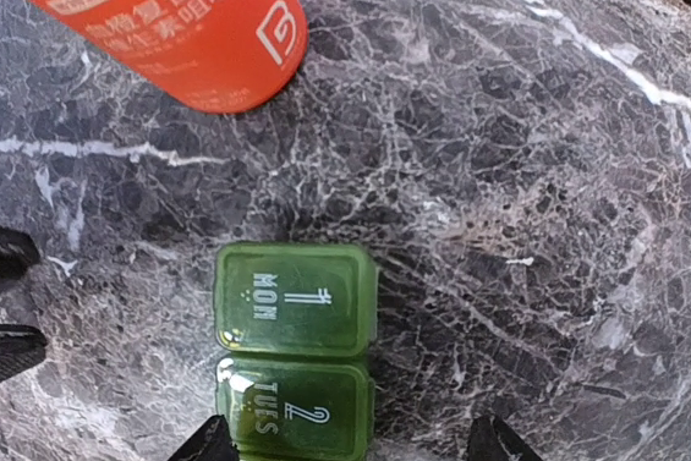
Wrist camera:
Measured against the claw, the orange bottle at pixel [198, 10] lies left.
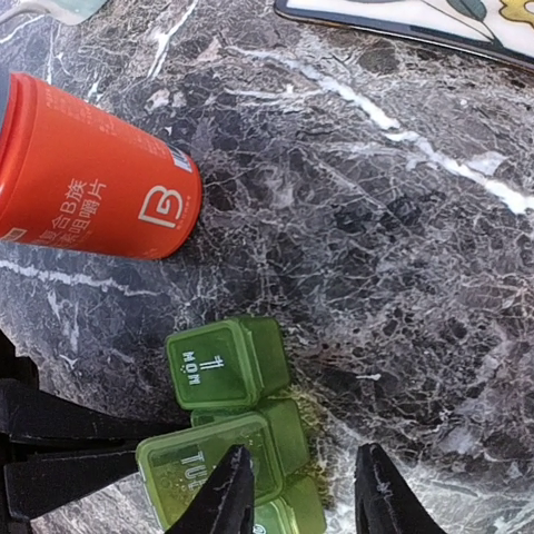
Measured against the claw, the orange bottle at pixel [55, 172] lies left.
